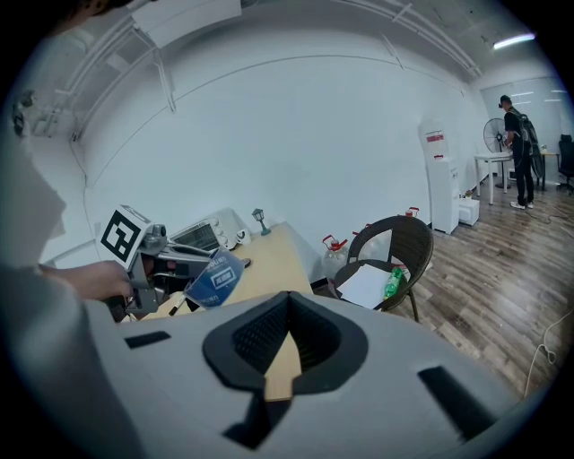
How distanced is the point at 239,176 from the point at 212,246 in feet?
1.800

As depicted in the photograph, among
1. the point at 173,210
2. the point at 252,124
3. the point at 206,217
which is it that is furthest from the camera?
the point at 173,210

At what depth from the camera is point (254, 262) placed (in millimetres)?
576

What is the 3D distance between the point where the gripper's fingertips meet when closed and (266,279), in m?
0.349

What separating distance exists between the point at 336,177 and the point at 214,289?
3.607 ft

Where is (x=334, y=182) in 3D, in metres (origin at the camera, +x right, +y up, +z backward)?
(0.371, 0.350, -1.028)

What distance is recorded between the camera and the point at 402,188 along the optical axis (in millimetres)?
1101

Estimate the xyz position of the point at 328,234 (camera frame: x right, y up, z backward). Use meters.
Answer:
(0.338, -0.071, -1.115)

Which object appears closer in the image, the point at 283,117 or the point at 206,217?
the point at 206,217

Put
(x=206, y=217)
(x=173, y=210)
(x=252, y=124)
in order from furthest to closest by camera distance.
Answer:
(x=173, y=210), (x=252, y=124), (x=206, y=217)

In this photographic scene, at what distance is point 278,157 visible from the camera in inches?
37.37

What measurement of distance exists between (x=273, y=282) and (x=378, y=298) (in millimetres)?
546

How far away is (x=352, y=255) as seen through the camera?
0.881 metres

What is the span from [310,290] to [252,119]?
116.5cm

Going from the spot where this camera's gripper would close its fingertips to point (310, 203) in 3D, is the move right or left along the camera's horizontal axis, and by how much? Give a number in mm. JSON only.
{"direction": "right", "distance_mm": 181}

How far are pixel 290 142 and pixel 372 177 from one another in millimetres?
766

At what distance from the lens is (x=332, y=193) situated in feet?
3.428

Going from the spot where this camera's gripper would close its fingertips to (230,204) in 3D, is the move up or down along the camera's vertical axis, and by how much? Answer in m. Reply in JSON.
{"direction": "up", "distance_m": 0.217}

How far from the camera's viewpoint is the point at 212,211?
3.244ft

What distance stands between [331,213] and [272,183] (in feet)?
1.744

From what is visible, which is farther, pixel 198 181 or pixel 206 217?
pixel 198 181

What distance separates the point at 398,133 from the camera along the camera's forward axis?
38.27 inches

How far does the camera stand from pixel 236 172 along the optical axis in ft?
3.100

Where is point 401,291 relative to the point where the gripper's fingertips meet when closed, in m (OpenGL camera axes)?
(0.430, -0.195, -0.286)

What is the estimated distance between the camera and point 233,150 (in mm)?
905

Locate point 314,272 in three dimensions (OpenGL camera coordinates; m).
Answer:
(0.234, -0.429, -1.186)
